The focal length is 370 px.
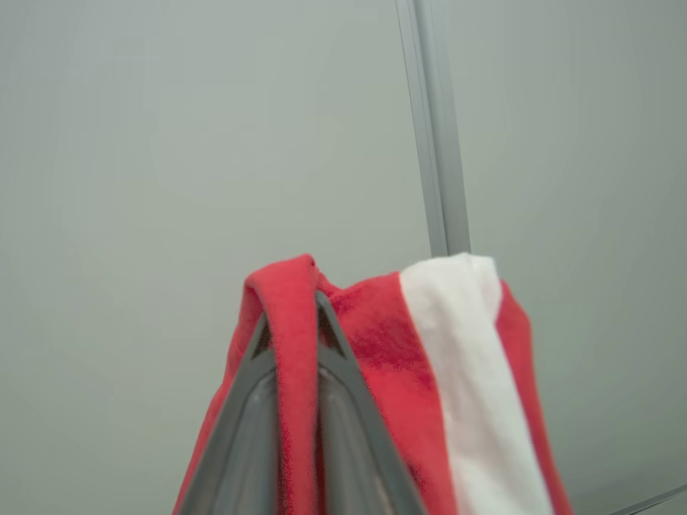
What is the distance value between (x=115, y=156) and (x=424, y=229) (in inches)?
15.55

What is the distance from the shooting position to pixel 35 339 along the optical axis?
386 millimetres

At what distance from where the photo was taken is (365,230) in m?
0.50

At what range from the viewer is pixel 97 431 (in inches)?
16.49

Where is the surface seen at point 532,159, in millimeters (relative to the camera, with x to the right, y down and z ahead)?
(251, -131, 518)

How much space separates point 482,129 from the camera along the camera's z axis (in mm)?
497

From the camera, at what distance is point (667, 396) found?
0.64 m

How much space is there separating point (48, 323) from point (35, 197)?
0.476ft

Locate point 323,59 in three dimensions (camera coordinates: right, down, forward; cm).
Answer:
(-2.5, -24.8, 45.9)

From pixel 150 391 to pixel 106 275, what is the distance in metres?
0.15

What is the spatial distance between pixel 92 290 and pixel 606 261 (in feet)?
2.28

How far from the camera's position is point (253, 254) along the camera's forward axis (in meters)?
0.47

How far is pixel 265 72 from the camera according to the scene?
1.443ft

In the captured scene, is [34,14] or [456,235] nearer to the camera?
[34,14]

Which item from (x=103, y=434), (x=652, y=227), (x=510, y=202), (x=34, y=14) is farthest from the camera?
(x=652, y=227)

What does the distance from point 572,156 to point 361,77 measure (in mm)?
309

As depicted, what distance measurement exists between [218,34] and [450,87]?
0.29 meters

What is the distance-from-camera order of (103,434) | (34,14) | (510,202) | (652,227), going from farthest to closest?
(652,227)
(510,202)
(103,434)
(34,14)

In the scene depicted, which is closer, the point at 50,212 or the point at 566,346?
the point at 50,212

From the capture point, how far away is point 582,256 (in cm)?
56.1

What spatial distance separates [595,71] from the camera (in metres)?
0.53

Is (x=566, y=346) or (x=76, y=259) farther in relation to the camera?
(x=566, y=346)

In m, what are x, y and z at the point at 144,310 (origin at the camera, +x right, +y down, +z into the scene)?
(-0.241, 0.065, 0.430)
